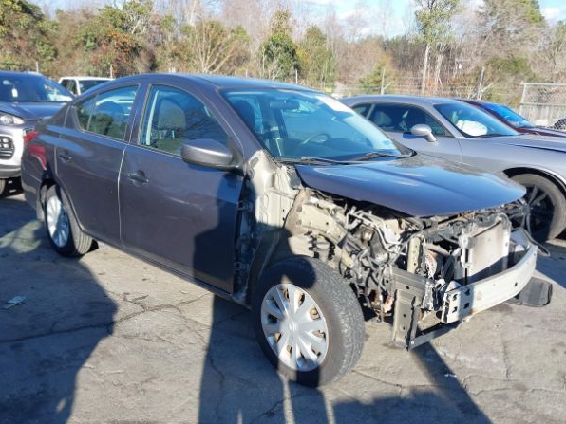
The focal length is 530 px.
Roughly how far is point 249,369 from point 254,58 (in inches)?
985

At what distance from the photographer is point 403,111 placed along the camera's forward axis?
706cm

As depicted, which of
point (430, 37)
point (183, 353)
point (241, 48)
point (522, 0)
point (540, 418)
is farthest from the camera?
point (522, 0)

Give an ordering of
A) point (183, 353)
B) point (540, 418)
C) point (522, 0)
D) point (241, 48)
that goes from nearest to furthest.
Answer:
1. point (540, 418)
2. point (183, 353)
3. point (241, 48)
4. point (522, 0)

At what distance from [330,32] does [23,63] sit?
801 inches

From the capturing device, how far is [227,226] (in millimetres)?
3380

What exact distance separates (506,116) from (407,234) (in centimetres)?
581

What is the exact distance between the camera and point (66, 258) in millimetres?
5119

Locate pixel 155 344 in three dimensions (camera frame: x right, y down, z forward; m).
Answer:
(-0.87, 0.90, 3.57)

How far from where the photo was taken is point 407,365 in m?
3.42

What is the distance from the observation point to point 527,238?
12.4 feet

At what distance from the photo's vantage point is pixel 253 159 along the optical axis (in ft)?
10.8

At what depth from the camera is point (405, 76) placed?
84.7ft

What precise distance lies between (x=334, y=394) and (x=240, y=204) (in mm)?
1270

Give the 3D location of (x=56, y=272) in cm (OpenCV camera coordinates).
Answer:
(-205, 55, 476)

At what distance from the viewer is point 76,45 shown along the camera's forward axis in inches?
1054

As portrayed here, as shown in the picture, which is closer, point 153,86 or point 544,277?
point 153,86

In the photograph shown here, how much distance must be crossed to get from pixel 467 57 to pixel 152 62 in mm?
15990

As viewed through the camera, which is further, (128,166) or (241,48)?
(241,48)

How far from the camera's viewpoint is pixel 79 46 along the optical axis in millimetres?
26777

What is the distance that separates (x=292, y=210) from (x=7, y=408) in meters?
1.92

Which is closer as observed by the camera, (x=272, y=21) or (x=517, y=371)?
(x=517, y=371)

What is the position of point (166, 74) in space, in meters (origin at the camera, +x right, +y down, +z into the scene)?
(-0.90, -1.06, 4.07)
